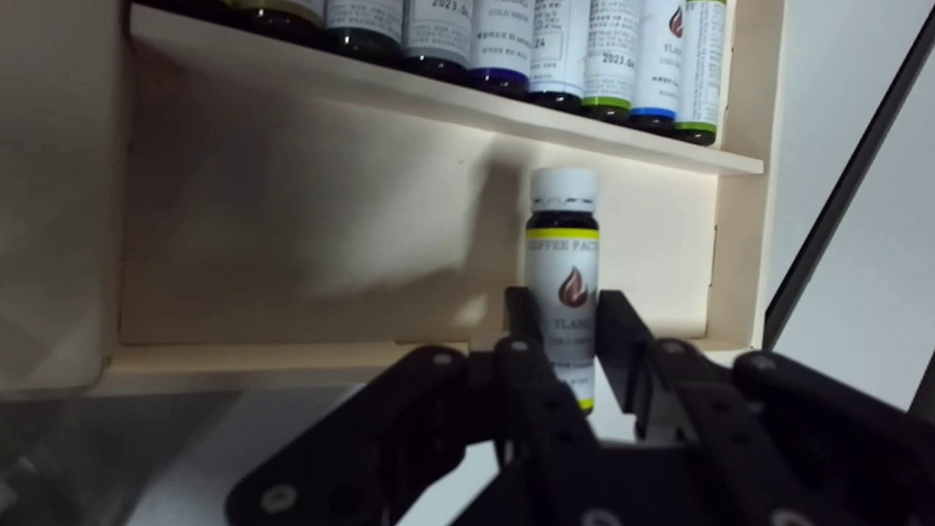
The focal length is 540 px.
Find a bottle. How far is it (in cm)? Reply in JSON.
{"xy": [562, 271], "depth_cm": 16.1}
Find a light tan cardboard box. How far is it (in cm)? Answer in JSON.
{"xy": [429, 101], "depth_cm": 16.8}
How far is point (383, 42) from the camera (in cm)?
15.7
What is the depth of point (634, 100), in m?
0.209
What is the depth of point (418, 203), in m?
0.188
